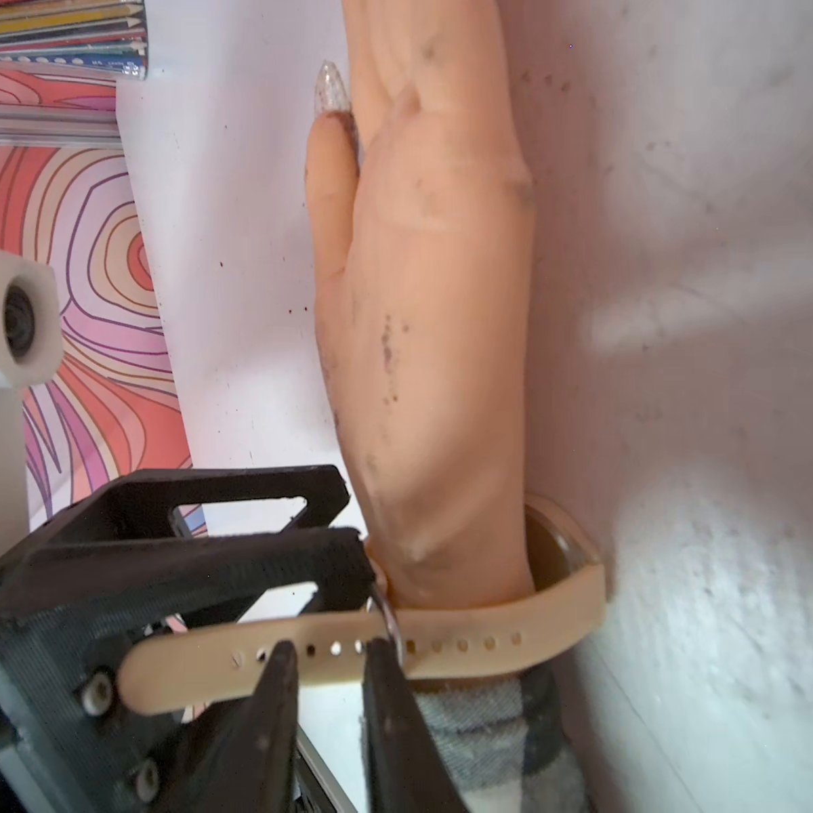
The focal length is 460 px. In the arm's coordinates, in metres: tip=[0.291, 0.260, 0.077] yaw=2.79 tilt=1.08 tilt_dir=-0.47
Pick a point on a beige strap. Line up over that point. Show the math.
Beige strap: at (194, 667)
Spot straight below the gripper: (369, 654)
Offset right in the image: about -0.019 m
Offset up in the image: about -0.006 m
Image right, in the arm's axes = (cos(yaw), sin(yaw)) = (cos(2.79), sin(2.79)) = (-0.939, 0.344)
Image up, in the arm's axes = (-sin(yaw), cos(yaw)) = (-0.344, -0.939)
Move = offset right * image right + offset up * image up = -0.019 * (-0.939, 0.344) + (-0.006) * (-0.344, -0.939) = (0.020, -0.001) m
Target = tip + move = (0.291, 0.260) + (0.020, -0.001) = (0.311, 0.259) m
Distance to move = sqrt(0.020^2 + (-0.001)^2) = 0.02002 m
Lined up already (within 0.02 m)? 0.02002 >= 0.02, so no
